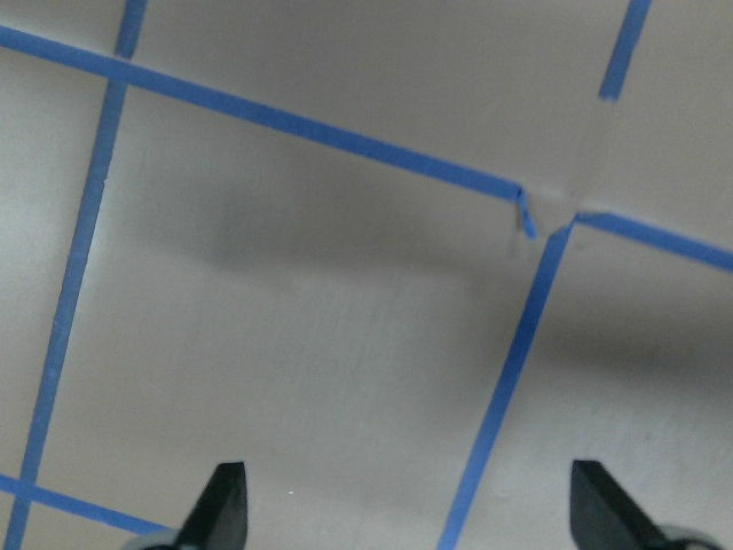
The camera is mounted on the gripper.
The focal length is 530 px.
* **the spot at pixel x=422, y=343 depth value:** 288 mm
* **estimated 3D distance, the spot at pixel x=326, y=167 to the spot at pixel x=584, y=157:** 132 mm
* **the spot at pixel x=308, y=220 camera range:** 280 mm
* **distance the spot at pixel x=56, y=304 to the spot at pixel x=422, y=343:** 201 mm
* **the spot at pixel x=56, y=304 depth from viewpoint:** 290 mm
